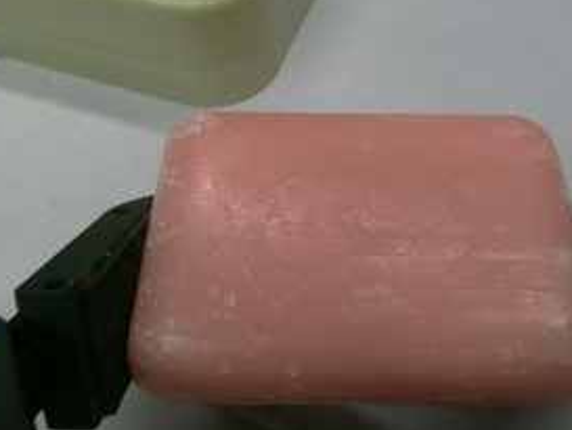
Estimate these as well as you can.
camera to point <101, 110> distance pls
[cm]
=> Depth: 13.7 cm.
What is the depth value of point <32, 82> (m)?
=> Its depth is about 0.144 m.
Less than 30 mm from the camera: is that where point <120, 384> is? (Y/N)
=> N.
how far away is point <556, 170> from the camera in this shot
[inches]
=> It's 2.9 in away.
